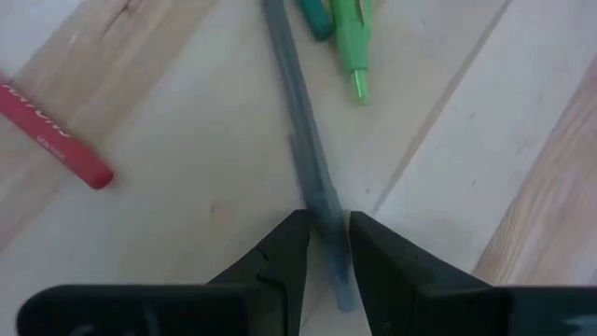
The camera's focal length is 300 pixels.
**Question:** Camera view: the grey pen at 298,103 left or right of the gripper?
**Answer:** left

